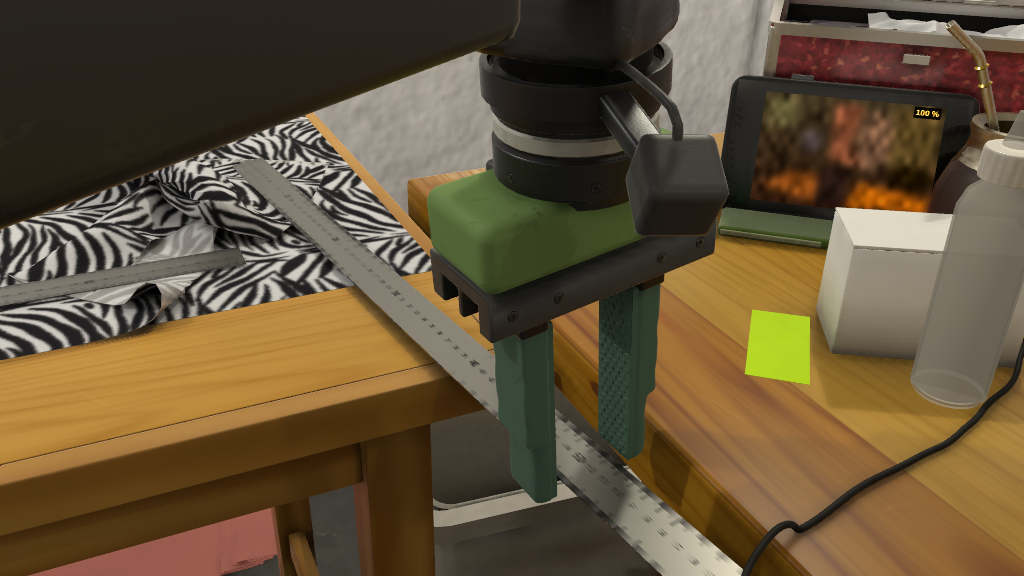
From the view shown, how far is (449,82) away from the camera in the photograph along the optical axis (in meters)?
2.263

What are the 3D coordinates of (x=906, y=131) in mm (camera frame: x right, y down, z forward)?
(282, -112, 648)

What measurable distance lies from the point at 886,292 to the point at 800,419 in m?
0.093

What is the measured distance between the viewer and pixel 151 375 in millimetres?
511

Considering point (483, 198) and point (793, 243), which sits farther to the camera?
point (793, 243)

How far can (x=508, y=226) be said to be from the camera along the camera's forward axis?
12.47 inches

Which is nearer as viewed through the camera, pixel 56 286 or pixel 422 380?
pixel 422 380

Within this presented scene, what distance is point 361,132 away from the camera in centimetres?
222.0

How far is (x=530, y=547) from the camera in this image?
3.355 ft

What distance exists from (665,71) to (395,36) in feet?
0.530

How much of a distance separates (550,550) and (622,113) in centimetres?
82.5

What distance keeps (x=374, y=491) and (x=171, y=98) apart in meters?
0.492

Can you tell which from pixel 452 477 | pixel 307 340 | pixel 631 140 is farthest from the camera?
pixel 452 477

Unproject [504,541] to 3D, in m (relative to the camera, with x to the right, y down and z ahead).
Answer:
(-0.008, 0.281, 1.003)

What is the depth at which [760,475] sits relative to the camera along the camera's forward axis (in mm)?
418

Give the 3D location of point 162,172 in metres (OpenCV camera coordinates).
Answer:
(-0.264, -0.087, 0.684)

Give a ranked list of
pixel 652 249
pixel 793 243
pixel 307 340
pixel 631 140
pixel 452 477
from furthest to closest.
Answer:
pixel 452 477
pixel 793 243
pixel 307 340
pixel 652 249
pixel 631 140

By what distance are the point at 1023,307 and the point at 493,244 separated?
1.083 ft

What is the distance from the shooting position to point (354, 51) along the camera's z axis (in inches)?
6.39

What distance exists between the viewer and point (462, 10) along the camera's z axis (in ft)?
0.621

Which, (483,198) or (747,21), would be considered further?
(747,21)

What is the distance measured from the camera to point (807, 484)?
1.356 feet

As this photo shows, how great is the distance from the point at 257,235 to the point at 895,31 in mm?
480
